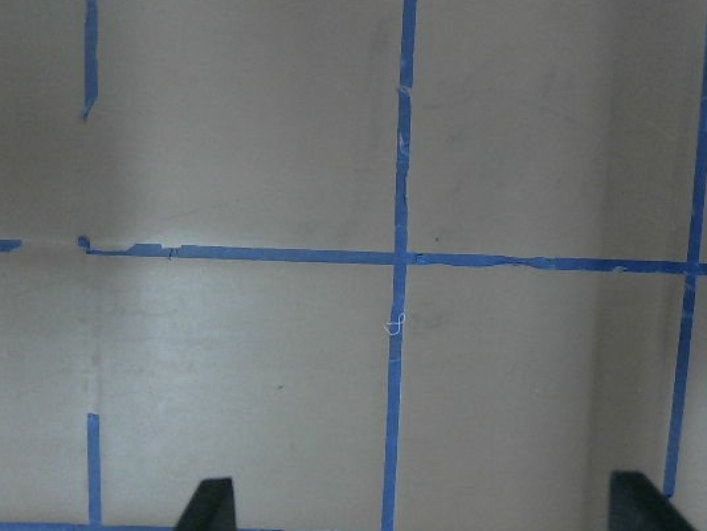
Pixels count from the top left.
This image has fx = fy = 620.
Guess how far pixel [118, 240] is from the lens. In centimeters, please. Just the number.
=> 49.7
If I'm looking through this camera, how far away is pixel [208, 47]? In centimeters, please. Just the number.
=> 47.9
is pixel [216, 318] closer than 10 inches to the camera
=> No
